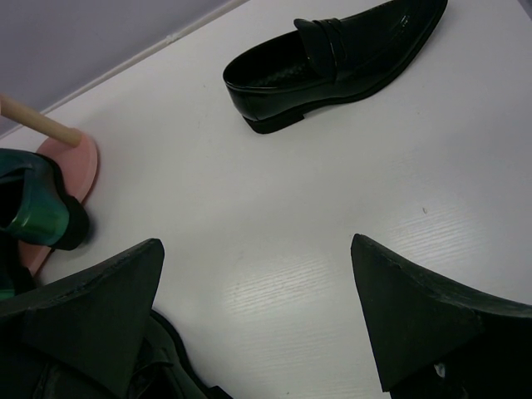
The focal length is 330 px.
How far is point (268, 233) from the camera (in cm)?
44.7
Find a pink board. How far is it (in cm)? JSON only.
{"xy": [78, 162], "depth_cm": 59.9}
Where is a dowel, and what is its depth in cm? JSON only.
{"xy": [15, 111], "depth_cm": 49.7}
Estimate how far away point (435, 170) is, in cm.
38.7
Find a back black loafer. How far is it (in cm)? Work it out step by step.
Position in the image: (331, 61)
Endpoints: (231, 95), (440, 18)
Span in the image = sqrt((440 - 231)^2 + (95 - 18)^2) = 223 px
Physical span ≈ 28.7 cm
Depth = focal length * physical span / span in the image = 330 * 28.7 / 223 = 42.5 cm
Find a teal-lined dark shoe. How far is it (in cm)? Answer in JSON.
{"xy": [39, 214], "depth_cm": 49.1}
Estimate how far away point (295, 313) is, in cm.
40.5
